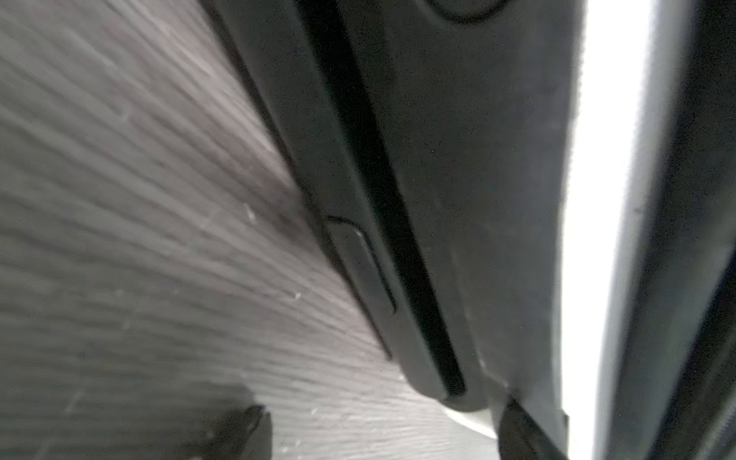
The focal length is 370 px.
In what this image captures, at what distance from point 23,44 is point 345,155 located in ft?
0.18

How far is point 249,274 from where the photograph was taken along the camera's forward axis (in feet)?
0.32

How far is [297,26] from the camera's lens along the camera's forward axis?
0.07 m

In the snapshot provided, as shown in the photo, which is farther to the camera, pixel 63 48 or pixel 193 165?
pixel 193 165

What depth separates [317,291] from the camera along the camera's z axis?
0.407 ft

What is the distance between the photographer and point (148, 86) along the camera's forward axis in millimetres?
72

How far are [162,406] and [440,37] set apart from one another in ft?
0.27

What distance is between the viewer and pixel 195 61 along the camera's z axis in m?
0.08

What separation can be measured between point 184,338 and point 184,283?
1.1 cm

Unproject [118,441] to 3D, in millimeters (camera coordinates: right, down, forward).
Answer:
(-45, 36, 70)

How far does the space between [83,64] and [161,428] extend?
65 mm

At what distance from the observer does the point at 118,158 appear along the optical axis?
0.221ft

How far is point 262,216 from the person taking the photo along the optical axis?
10.0cm

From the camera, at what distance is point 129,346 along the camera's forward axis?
71 millimetres

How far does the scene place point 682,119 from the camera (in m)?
0.06

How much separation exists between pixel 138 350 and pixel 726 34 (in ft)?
0.35

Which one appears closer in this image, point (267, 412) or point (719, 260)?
point (719, 260)

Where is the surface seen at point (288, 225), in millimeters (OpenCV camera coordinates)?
(-23, -2, 110)

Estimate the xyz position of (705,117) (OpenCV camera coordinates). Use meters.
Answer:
(0.054, -0.017, 0.056)

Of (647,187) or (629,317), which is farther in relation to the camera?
(629,317)

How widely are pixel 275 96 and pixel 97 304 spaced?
5.1 cm
